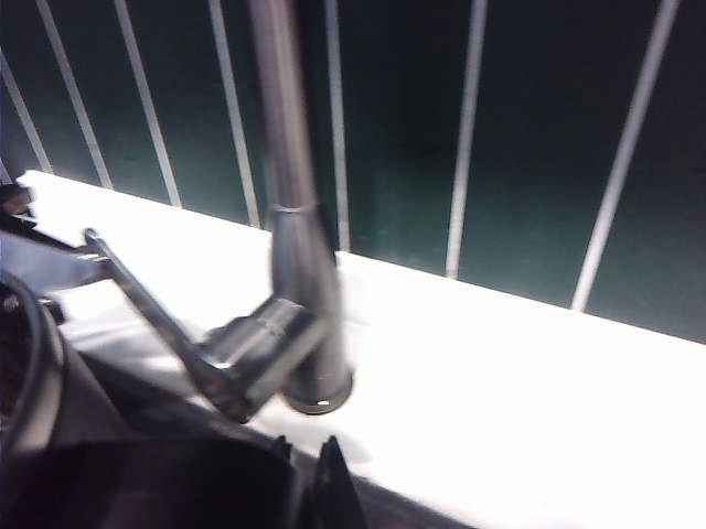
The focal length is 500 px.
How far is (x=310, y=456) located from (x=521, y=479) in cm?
11.8

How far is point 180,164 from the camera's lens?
0.382 metres

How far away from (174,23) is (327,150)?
122 millimetres

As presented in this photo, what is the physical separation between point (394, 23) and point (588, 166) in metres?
0.120

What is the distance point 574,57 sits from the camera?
0.740 feet

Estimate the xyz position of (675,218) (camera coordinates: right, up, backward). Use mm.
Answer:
(153, 21, -244)

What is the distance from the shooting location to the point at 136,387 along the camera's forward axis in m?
0.327

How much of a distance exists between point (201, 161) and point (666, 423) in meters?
0.349

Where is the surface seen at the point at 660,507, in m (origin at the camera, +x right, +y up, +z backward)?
(0.157, -0.127, -0.261)

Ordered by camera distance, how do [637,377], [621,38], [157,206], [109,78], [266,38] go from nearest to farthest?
[266,38]
[621,38]
[637,377]
[109,78]
[157,206]

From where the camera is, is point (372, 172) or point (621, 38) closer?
point (621, 38)

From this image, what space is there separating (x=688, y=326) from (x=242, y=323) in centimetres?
23.7

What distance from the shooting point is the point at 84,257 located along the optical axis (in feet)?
0.727

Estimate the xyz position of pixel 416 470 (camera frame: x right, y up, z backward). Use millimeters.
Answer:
(32, -117, -283)

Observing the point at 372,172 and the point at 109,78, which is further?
the point at 109,78

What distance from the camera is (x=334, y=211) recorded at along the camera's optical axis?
339 millimetres

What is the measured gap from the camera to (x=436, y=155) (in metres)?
0.283

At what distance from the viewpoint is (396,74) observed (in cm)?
26.6

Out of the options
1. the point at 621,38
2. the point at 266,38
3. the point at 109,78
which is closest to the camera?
the point at 266,38

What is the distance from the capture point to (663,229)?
0.819 ft

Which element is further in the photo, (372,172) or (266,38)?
(372,172)

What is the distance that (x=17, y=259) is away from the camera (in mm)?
221

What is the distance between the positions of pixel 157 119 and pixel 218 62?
83mm
